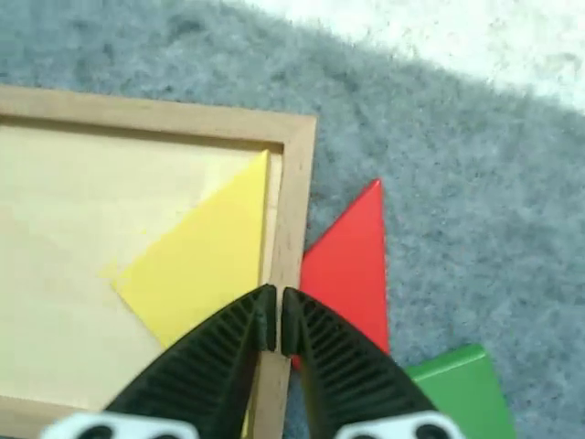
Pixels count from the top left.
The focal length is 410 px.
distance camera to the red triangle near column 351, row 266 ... 14 cm
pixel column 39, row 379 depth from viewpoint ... 14 cm
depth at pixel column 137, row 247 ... 14 cm
